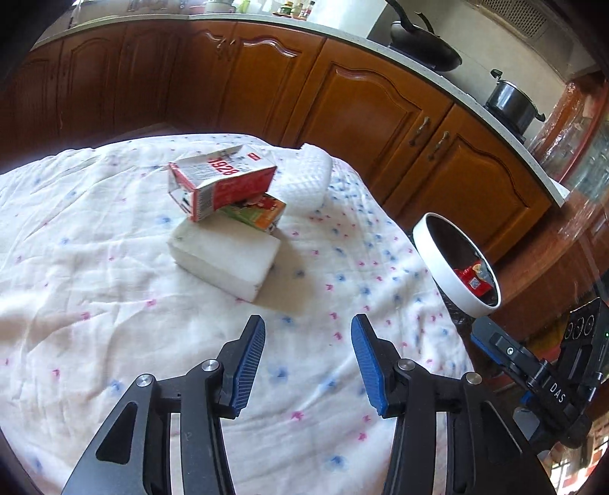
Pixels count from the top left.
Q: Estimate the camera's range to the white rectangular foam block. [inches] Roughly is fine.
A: 6 in.
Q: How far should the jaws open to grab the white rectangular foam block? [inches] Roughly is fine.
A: 2 in.
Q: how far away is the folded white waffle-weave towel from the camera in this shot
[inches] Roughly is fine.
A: 10 in.
